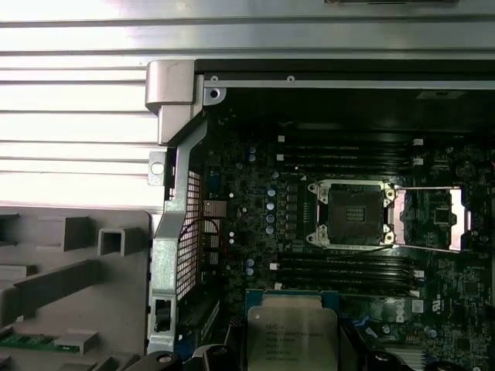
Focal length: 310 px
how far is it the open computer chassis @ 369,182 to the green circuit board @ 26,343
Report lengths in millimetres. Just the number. 426
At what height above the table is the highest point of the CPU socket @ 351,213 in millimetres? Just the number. 24
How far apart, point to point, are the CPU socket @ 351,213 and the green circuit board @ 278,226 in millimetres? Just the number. 79
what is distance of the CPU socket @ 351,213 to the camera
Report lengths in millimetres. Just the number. 328
